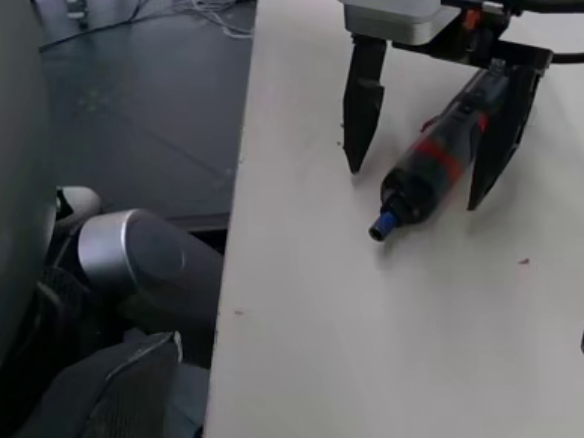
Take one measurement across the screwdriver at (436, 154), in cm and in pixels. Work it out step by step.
Actual size ≈ 3.0 cm
Edge pixels: (417, 139), (461, 174)
Size in pixels = √((461 − 417)² + (174 − 139)²) = 56 px
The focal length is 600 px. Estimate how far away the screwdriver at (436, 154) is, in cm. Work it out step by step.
Distance = focal length × actual size ÷ size in pixels = 600 × 3.0 ÷ 56 = 32.1 cm
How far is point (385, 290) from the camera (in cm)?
30.1
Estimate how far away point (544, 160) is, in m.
0.35
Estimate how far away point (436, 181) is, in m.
0.30
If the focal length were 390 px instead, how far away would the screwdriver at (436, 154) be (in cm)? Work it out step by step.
Distance = focal length × actual size ÷ size in pixels = 390 × 3.0 ÷ 56 = 20.9 cm
